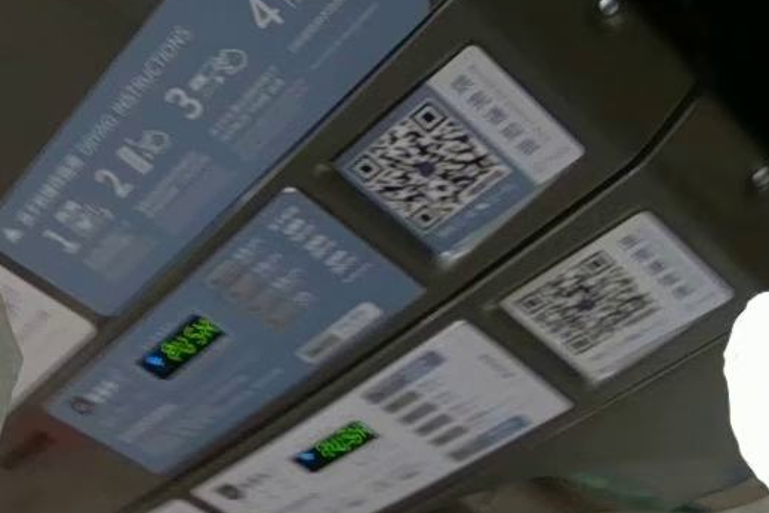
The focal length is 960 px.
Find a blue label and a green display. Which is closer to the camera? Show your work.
Blue label: at (288, 11), depth ~ 45.6 cm
Green display: at (340, 445), depth ~ 69.2 cm
Comparison: 45.6 < 69.2
Closer: blue label
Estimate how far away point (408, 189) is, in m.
0.52
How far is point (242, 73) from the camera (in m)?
0.48
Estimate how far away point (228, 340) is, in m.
0.63
